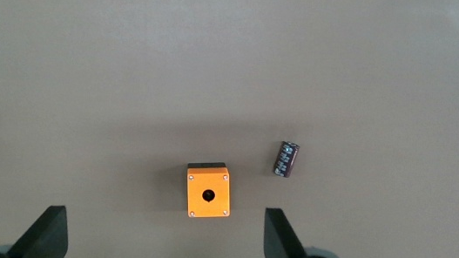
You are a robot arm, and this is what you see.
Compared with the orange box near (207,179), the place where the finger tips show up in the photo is lower.
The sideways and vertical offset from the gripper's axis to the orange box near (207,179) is 4.3 centimetres to the right and 13.3 centimetres down.
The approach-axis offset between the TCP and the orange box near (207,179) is 39.8 centimetres.
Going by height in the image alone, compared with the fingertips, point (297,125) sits higher.
